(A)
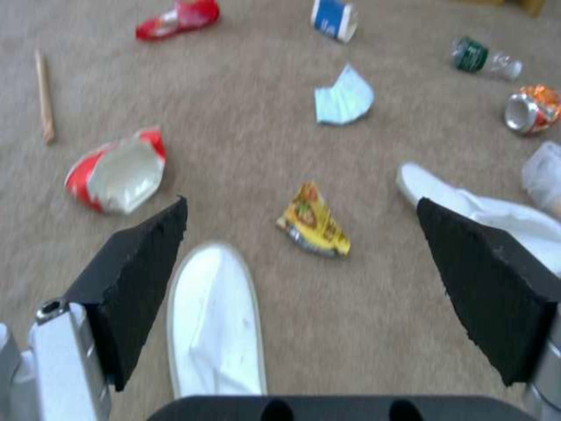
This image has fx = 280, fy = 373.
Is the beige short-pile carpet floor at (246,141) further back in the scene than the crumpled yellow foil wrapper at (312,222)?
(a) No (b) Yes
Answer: (b)
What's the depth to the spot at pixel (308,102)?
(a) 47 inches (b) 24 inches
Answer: (b)
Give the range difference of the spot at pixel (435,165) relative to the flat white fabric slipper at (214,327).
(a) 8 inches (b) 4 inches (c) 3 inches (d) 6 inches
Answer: (a)
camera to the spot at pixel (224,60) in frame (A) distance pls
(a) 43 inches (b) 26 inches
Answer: (b)
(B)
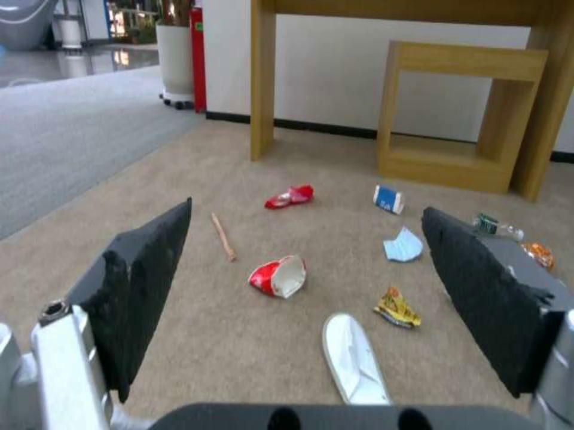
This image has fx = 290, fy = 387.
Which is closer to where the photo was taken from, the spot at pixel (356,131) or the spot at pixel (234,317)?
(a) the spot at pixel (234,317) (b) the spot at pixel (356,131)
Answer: (a)
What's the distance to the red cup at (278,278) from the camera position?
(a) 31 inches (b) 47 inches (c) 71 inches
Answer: (a)
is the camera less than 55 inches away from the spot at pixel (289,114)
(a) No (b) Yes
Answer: (a)
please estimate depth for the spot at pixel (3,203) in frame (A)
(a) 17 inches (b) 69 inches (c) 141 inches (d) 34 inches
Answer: (a)
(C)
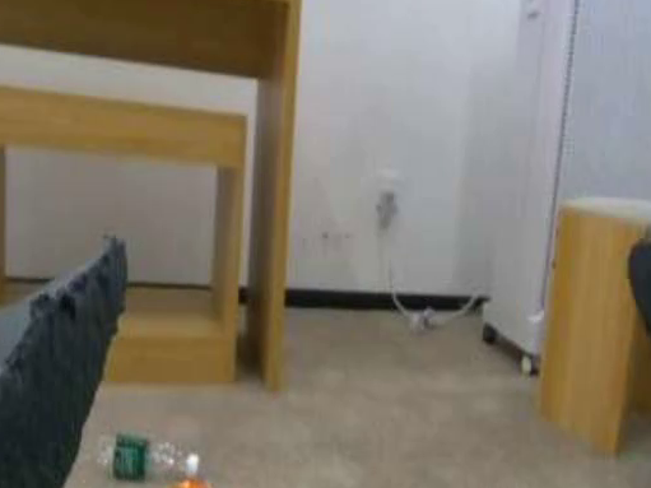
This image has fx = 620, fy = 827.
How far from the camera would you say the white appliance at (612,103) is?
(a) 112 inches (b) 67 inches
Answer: (b)
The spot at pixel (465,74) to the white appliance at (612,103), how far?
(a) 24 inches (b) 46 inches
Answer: (a)
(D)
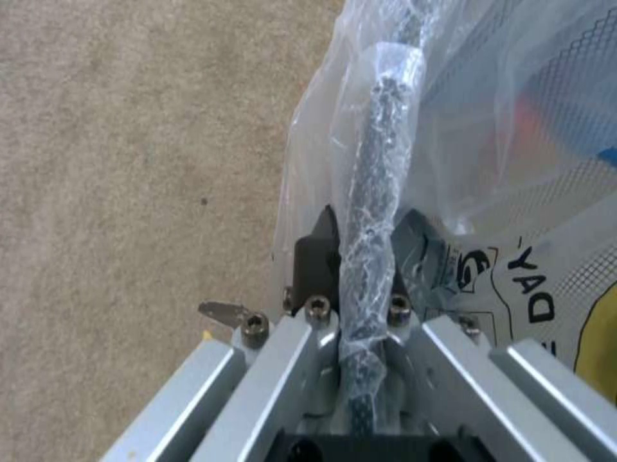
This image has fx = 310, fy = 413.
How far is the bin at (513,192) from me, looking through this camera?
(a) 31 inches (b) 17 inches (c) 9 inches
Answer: (c)
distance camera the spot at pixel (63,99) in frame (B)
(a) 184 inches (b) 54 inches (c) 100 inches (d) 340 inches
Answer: (c)
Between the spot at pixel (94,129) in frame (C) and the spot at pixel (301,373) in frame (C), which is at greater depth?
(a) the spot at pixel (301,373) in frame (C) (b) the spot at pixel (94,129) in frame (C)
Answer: (a)
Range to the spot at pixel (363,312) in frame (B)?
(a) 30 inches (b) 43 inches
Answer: (a)
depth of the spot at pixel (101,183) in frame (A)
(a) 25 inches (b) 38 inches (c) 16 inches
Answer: (c)
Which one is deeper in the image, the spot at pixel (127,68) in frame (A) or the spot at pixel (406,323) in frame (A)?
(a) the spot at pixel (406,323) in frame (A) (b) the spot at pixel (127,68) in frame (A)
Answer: (b)
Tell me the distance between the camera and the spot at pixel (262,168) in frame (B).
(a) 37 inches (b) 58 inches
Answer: (b)
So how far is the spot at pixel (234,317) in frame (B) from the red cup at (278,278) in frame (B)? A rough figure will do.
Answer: 5 inches
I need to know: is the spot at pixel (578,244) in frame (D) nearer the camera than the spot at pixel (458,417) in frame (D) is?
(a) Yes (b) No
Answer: (b)
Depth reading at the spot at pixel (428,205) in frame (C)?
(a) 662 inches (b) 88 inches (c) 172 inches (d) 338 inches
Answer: (b)
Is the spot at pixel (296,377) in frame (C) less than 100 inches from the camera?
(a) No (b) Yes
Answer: (b)
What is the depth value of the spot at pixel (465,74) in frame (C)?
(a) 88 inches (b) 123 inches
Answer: (a)
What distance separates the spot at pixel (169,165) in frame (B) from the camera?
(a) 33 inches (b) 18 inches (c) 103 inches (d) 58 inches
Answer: (d)
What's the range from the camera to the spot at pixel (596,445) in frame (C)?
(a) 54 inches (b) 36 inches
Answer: (a)
